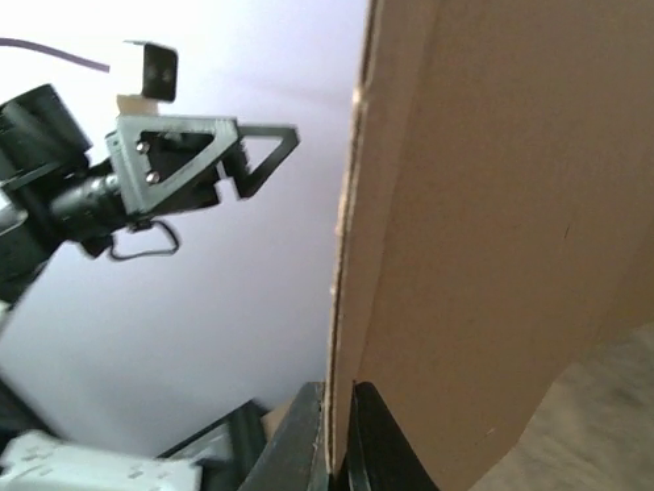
Estimate, in the real 3D scene, the distance from the spot at [244, 306] to the spot at [59, 311]. A rough figure will do.
28 cm
Is the spot at [623, 420] set back farther from the camera than the spot at [16, 340]?
No
Distance from camera: which is greater, the spot at [12, 211] or the spot at [244, 306]?
The spot at [244, 306]
Based on this photo, what's the distance between the spot at [12, 211] and the spot at [234, 286]? A rough figure will do.
47 cm
Can you tell how far the spot at [223, 410] is from the camera? A rough figure will do.
93 cm
Tell me how far into the scene the spot at [59, 311] sits, measured from the camera. A rough figure will do.
78 cm
